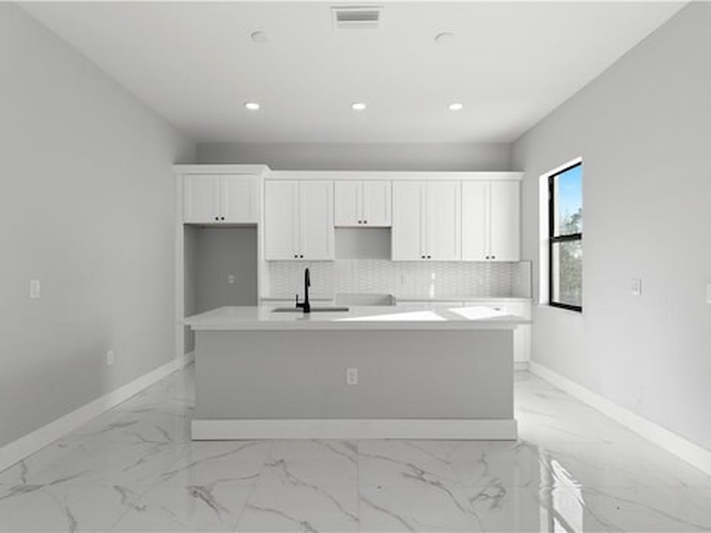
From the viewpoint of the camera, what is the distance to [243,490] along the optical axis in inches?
104

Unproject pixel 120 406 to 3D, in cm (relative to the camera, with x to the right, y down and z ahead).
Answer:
(-198, 118, 424)

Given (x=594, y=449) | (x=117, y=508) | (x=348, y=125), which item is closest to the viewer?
(x=117, y=508)

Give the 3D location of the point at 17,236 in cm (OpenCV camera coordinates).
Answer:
(-206, -18, 308)

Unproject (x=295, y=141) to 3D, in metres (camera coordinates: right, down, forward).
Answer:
(-0.75, -1.58, 6.24)

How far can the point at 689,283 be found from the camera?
114 inches

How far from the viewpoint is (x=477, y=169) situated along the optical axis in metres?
6.31

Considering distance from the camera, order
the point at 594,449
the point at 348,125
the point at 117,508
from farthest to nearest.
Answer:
the point at 348,125
the point at 594,449
the point at 117,508

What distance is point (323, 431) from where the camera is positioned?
3.42 m

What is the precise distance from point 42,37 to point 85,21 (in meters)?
0.33

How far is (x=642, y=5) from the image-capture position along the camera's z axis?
9.57 feet

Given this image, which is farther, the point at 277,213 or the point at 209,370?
the point at 277,213

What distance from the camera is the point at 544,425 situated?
144 inches

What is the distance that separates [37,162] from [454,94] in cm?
332

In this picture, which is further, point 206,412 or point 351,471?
point 206,412

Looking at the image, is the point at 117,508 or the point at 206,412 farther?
the point at 206,412

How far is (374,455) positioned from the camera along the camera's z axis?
122 inches

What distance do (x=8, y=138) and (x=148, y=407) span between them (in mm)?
2300

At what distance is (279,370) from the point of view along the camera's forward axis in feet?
11.4

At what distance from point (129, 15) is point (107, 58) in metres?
0.81

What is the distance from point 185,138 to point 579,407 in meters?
5.15

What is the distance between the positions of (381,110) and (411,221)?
150 centimetres

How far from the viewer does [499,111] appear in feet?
16.3
